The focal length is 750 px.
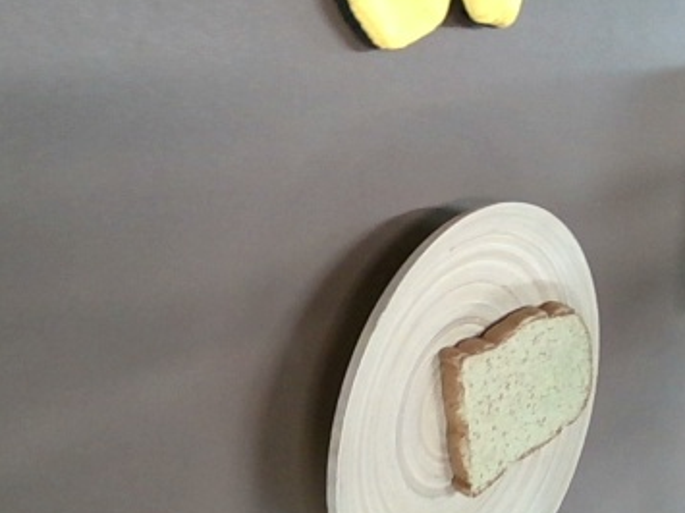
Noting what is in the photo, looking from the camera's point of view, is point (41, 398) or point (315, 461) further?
point (315, 461)

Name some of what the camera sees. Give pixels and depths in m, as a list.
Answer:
- plate (400, 488): 0.487 m

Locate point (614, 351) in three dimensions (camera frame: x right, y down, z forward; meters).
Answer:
(0.266, 0.094, 0.727)

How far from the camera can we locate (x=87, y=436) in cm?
34.3

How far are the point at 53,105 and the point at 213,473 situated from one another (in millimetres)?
205

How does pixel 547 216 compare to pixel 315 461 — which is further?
pixel 547 216

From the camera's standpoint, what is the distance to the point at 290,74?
1.307 ft

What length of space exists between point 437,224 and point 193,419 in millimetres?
212

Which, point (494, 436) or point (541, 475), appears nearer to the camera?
point (494, 436)

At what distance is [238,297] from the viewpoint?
39.5cm

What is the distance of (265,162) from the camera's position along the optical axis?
15.55 inches

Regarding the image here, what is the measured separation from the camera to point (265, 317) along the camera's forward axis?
40.9cm

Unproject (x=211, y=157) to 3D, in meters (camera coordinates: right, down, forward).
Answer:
(-0.064, -0.048, 0.370)

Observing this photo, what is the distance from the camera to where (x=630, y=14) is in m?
0.648

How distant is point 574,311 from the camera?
1.828 ft

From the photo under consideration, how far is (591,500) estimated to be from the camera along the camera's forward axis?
29.25 inches

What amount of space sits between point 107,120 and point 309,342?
0.568 feet

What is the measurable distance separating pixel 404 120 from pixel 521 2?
0.479 ft
